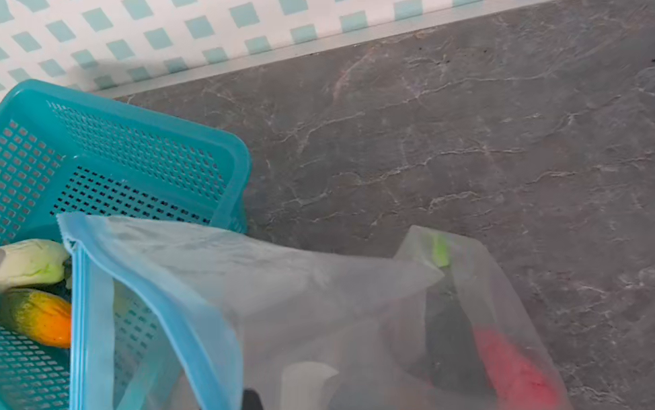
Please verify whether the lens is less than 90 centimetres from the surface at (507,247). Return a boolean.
true
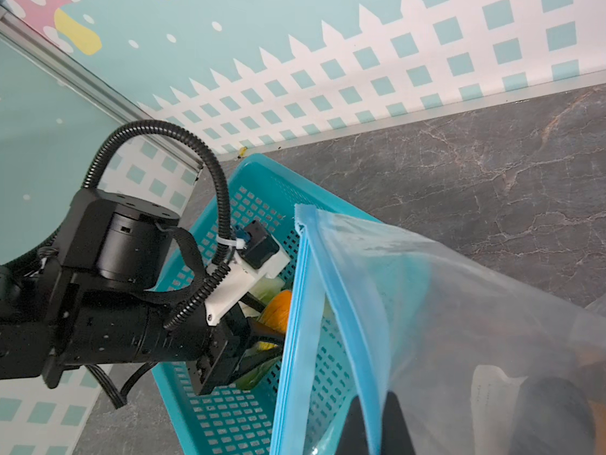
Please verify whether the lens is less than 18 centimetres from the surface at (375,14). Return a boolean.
false
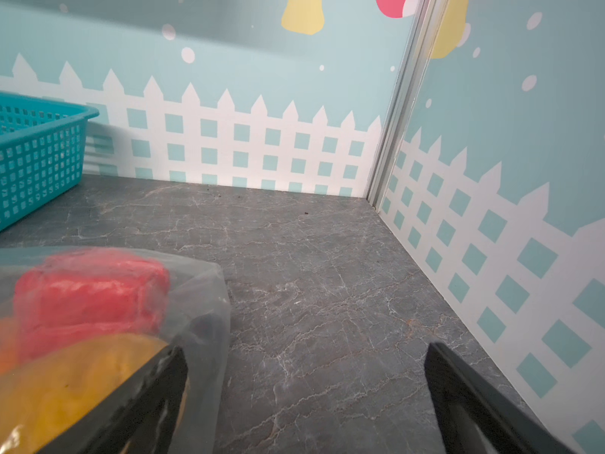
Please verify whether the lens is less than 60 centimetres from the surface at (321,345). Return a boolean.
true
